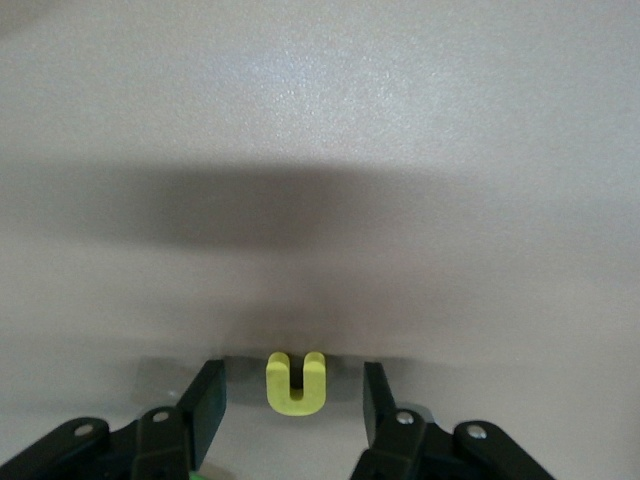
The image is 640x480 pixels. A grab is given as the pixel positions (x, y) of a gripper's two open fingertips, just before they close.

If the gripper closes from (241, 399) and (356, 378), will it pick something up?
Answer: Yes

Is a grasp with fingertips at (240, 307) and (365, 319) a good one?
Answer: No

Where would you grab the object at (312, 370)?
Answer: [[241, 380], [349, 379]]

